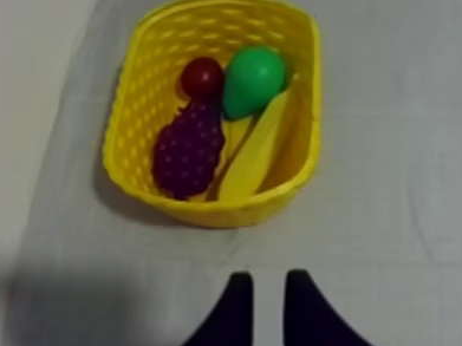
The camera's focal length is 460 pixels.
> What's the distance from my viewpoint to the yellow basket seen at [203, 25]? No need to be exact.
roughly 47 cm
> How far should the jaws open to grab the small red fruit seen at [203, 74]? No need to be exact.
roughly 5 cm
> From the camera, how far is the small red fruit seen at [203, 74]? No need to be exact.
roughly 48 cm
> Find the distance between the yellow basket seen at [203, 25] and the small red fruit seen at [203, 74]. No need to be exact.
roughly 5 cm
